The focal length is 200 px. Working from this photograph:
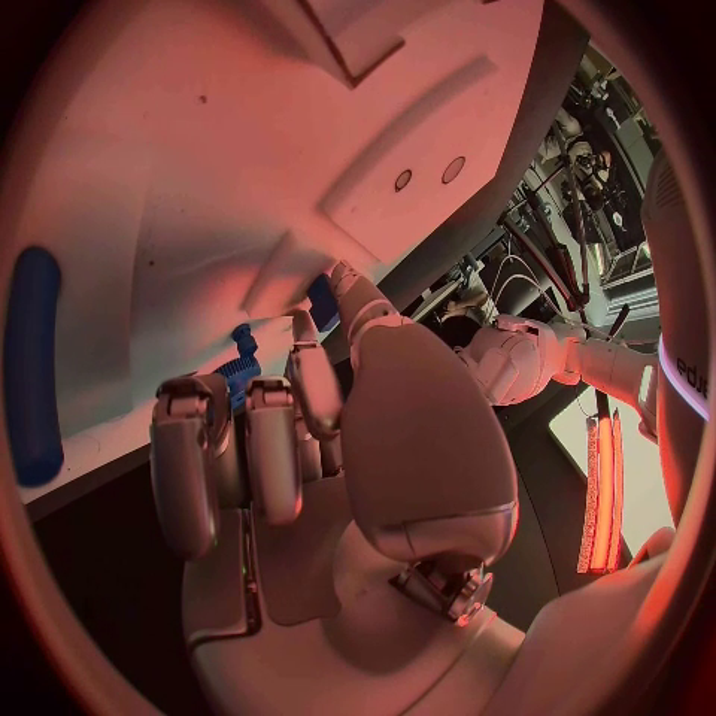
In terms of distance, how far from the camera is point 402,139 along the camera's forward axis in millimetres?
69

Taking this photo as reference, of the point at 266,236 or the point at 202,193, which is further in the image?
the point at 266,236

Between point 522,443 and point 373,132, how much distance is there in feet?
9.125

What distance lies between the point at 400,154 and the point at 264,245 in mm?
75

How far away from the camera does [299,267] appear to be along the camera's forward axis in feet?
0.357

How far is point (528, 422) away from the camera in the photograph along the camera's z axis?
75.66 inches

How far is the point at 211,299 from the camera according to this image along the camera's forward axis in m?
0.088

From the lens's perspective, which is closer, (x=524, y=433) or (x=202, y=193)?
(x=202, y=193)

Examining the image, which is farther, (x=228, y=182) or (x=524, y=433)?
(x=524, y=433)

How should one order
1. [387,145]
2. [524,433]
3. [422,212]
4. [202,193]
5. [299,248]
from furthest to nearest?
[524,433] > [422,212] > [299,248] > [387,145] > [202,193]

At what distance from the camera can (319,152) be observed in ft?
0.213

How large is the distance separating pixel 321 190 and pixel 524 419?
3.069 m

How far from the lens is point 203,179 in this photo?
0.146 ft

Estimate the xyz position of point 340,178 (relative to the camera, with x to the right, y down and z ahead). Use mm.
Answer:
(-5, -68, 81)

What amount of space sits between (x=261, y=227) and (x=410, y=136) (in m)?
0.076

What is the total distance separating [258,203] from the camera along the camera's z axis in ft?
0.220

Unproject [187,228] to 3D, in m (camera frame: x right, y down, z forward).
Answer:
(-0.059, -0.037, 0.052)

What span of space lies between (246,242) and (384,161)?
7.0 cm

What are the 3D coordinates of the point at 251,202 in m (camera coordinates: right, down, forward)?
(-0.040, -0.049, 0.064)

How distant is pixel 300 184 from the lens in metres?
0.072

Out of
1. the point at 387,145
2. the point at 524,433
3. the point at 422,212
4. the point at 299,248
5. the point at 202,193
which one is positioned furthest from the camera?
the point at 524,433

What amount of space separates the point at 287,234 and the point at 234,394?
0.392 feet

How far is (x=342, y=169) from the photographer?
0.077 metres
